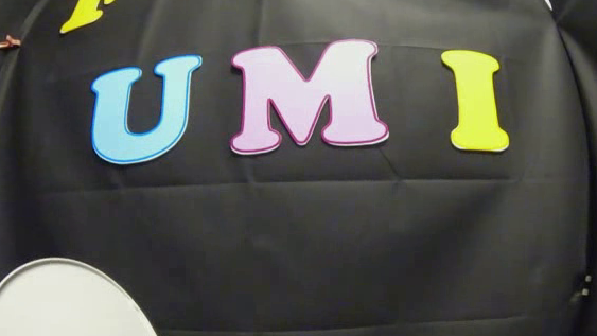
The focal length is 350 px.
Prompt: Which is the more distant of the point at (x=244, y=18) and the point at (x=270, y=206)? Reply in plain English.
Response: That's the point at (x=244, y=18).

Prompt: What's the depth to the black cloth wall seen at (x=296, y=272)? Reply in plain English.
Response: Approximately 71.3 cm.

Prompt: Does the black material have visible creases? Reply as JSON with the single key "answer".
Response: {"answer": "yes"}

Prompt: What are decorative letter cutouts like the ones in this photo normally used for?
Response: Spelling out words or names

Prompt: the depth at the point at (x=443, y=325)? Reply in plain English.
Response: 65.8 cm, roughly.

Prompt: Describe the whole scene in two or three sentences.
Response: Colourful letter cutouts, including a blue U, a pink-purple M and a yellow I, are attached to a creased black sheet. Part of another yellow shape is cut off at the top edge. A pale, rounded object with a light rim shows in the lower left corner.

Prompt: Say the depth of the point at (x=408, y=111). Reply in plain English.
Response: It's about 76.9 cm away.

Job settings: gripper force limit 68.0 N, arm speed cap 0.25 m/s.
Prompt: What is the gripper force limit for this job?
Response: 68.0 N

